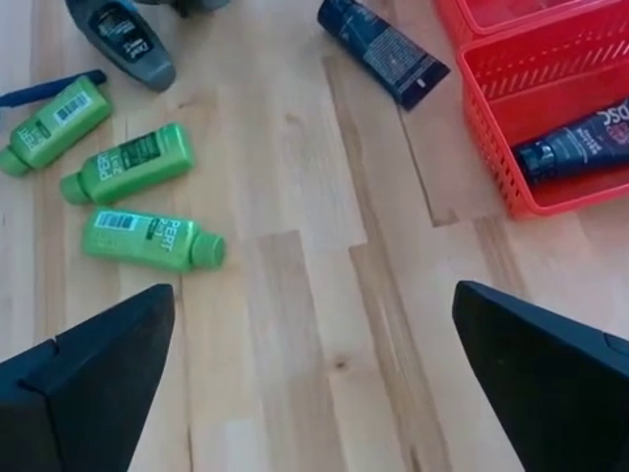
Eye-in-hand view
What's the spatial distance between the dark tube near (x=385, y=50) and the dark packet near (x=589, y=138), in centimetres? About 14.3 centimetres.
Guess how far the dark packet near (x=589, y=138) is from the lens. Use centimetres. About 27.1 centimetres.
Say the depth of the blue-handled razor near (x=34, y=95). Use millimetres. About 345 millimetres.
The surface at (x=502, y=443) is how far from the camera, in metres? About 0.248 metres.
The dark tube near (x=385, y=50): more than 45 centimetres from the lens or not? Nope.
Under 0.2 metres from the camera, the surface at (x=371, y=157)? Nope.
